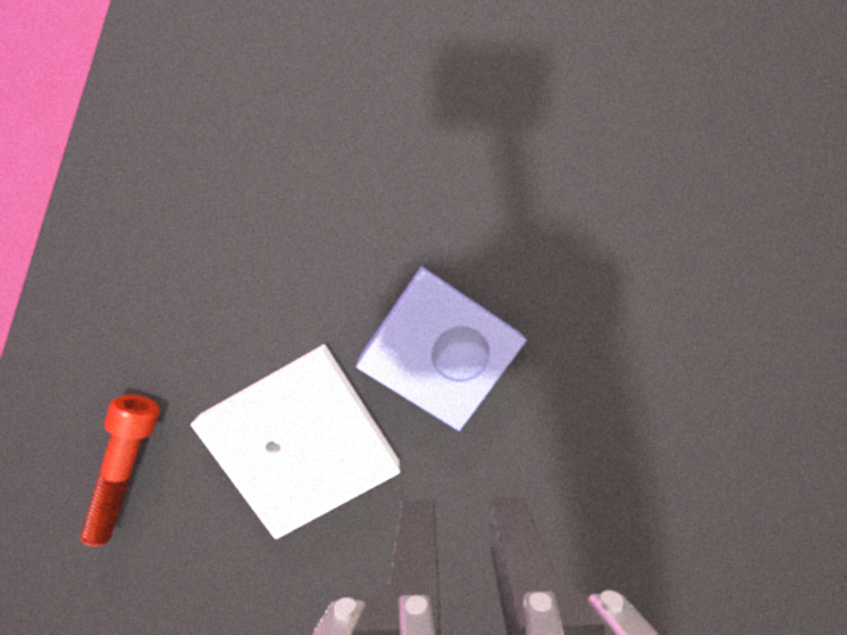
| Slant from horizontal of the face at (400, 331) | 0 degrees |
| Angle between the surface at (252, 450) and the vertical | 90 degrees |
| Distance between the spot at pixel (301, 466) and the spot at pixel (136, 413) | 92 mm |
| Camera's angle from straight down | 14 degrees |
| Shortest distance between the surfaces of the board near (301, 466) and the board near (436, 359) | 12 mm |
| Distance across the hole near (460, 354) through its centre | 32 mm |
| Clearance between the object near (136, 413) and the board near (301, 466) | 19 mm |
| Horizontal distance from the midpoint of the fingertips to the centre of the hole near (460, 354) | 18 mm |
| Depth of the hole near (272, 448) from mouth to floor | 13 mm |
